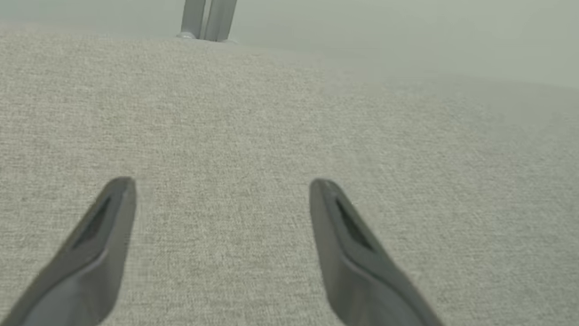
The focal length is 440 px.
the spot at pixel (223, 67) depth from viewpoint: 34.0 centimeters.
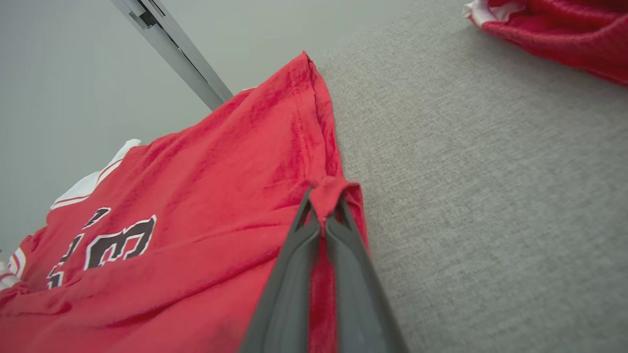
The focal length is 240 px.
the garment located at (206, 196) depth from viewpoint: 16.9 centimeters.
